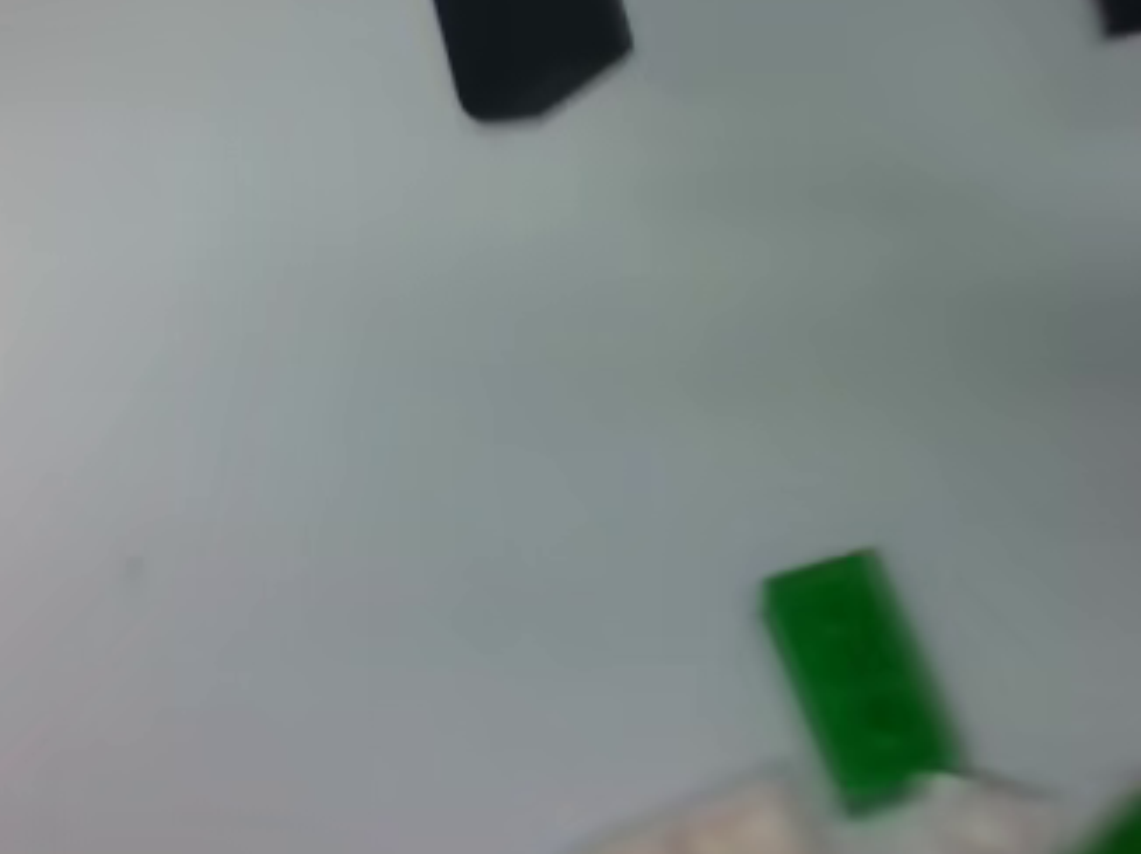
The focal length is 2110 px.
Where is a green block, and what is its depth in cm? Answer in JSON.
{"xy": [838, 624], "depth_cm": 28.0}
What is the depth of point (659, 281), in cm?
31.2
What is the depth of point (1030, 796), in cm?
27.0
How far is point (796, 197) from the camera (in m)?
0.320
